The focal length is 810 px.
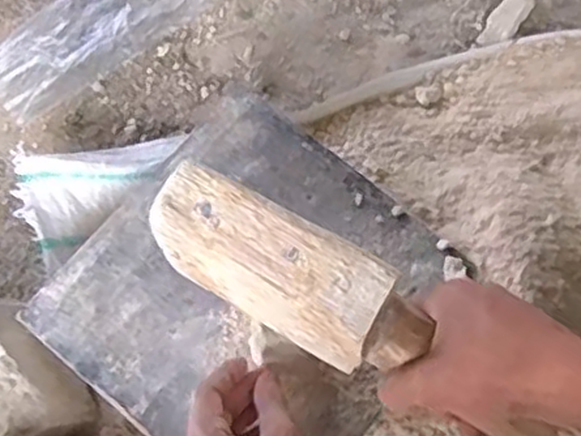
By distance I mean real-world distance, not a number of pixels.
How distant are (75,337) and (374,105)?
0.32 metres

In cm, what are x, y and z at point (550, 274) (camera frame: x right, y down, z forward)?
(18.7, 4.1, 58.3)

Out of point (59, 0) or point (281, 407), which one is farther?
point (59, 0)

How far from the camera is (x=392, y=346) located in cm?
46.2

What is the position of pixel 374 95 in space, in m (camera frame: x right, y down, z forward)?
(0.074, -0.108, 0.711)

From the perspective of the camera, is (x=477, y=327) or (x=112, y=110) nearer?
(x=477, y=327)

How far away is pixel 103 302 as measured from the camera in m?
0.59

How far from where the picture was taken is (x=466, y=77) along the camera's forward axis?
711mm

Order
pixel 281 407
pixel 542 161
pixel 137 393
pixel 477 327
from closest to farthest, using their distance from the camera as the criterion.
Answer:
pixel 477 327
pixel 281 407
pixel 137 393
pixel 542 161

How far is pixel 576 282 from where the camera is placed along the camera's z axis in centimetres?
59.1

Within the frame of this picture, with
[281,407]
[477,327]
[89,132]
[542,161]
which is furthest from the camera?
[89,132]

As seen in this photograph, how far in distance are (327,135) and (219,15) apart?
172mm

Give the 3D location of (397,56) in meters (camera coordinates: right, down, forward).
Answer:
(0.100, -0.151, 0.751)

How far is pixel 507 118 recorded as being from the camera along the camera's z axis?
26.49 inches

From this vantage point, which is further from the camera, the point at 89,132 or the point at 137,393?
the point at 89,132

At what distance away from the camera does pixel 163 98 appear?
730 millimetres

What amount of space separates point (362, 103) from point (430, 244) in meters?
0.17

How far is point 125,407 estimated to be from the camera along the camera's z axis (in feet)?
1.86

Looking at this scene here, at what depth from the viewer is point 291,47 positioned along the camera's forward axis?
0.76 metres

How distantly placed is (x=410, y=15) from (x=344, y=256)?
0.40 metres

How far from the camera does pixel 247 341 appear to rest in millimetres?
579

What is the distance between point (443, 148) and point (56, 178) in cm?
32.4

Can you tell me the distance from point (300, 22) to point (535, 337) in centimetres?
44.6
